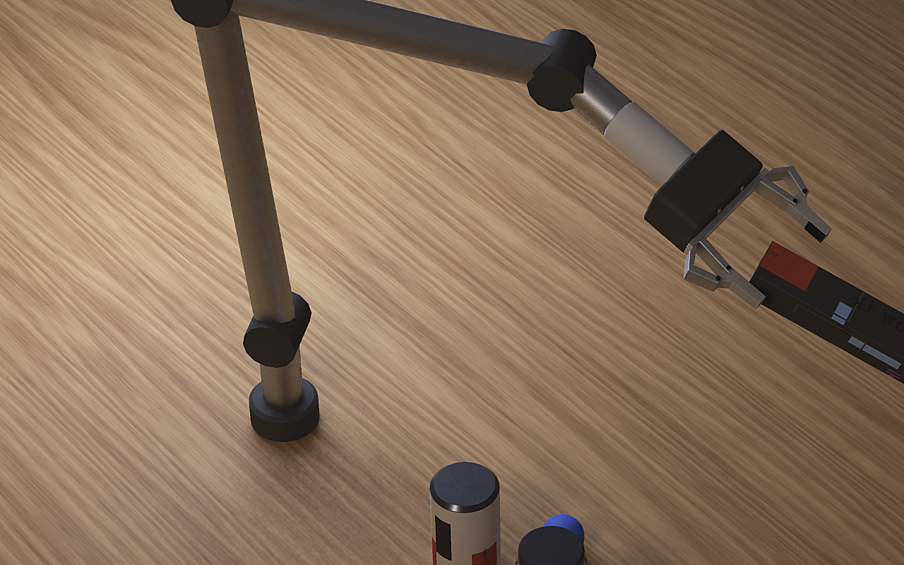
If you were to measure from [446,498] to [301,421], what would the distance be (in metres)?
0.268

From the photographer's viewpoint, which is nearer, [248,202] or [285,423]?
[248,202]

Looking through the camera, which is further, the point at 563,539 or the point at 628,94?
the point at 628,94

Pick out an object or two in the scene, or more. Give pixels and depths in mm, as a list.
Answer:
- can (465,515): 2622 mm

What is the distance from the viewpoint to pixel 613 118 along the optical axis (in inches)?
102.33

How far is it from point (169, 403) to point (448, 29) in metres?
0.565

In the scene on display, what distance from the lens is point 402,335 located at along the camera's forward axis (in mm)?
2975

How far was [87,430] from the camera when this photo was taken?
2879mm

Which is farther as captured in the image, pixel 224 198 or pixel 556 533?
pixel 224 198

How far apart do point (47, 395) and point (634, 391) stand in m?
0.610

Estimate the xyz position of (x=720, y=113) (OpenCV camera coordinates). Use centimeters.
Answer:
(31.0, -19.6, 324.6)

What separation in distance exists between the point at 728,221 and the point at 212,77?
2.475ft

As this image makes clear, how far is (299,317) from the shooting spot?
9.143 ft

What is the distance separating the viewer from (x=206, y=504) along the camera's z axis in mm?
2797

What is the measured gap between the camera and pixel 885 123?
322.4cm

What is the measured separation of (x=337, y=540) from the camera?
2.756 m

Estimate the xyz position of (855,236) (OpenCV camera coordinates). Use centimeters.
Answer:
(44.3, -5.0, 307.8)

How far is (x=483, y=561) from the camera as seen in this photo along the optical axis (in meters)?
2.670
